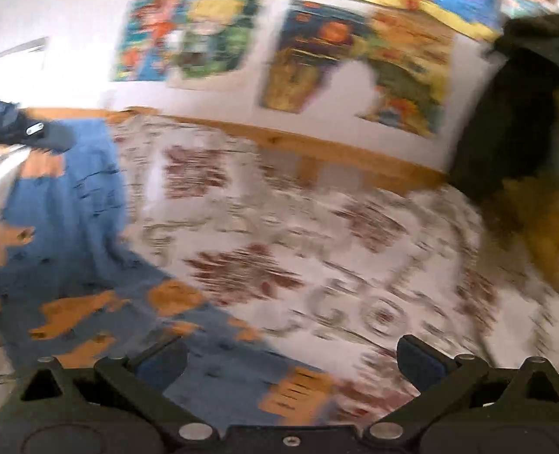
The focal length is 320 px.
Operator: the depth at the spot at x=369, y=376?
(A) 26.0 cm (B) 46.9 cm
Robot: A
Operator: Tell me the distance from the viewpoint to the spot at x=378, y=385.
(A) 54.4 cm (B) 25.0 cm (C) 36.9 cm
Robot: B
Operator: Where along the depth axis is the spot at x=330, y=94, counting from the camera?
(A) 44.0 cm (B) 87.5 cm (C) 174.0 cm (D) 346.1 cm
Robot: B
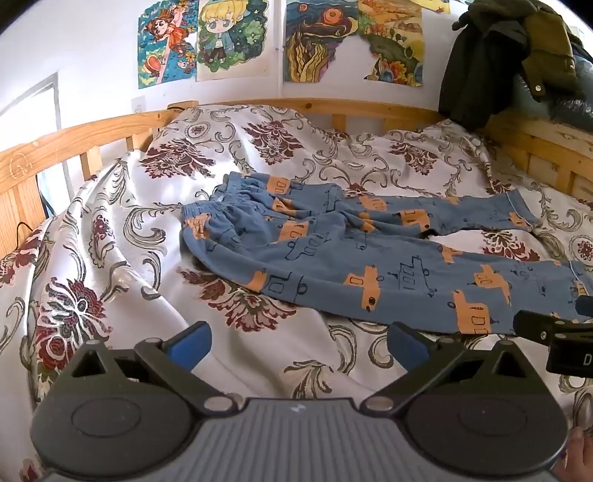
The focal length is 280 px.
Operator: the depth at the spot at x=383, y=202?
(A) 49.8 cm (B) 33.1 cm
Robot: A
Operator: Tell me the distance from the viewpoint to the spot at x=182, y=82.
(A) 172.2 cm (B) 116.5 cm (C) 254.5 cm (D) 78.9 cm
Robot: D
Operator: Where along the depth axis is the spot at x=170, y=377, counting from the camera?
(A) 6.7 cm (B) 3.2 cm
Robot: A
